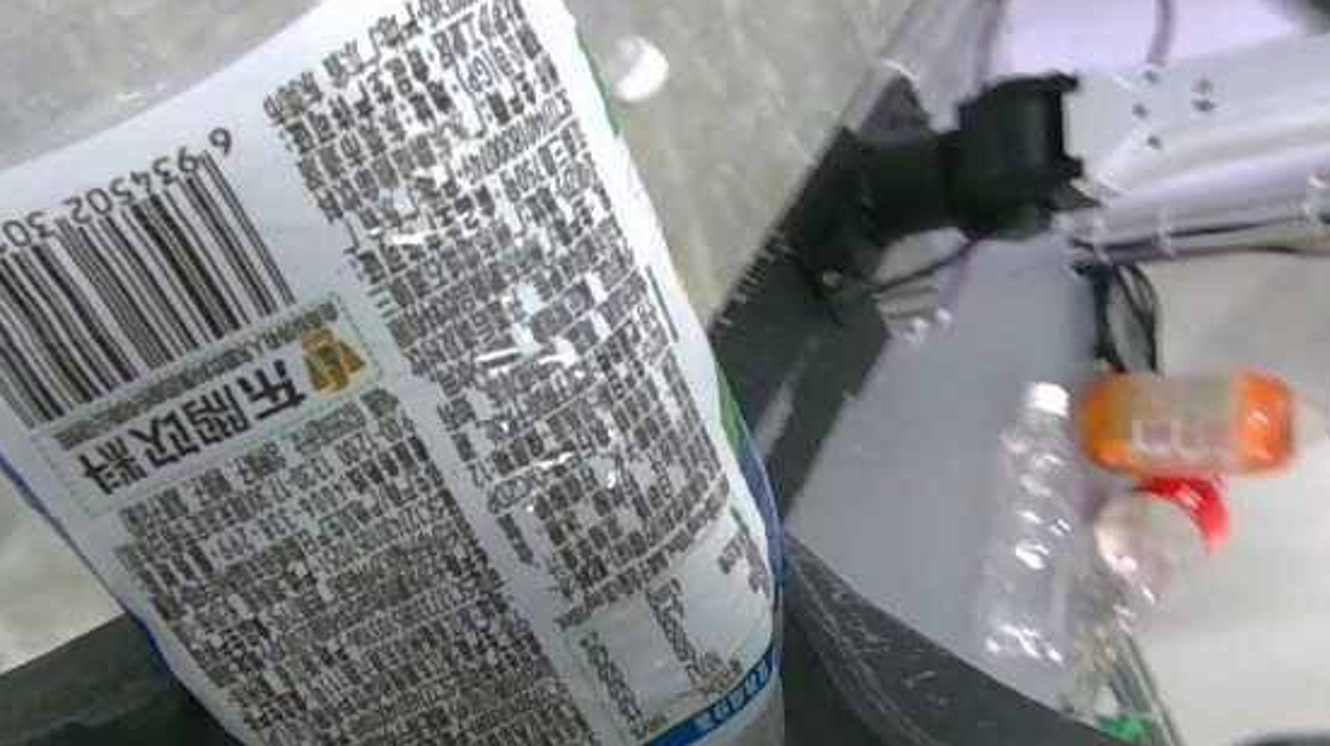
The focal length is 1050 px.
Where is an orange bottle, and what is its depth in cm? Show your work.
Location: (1164, 426)
Edges: (1185, 378), (1187, 475)
Span in pixels = √((1187 - 1185)² + (475 - 378)²) = 97 px
Real span ≈ 8.1 cm
Distance = focal length × real span / span in pixels = 1050 × 8.1 / 97 = 87.7 cm
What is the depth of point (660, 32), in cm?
56.2
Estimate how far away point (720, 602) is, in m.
0.091
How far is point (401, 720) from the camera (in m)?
0.085
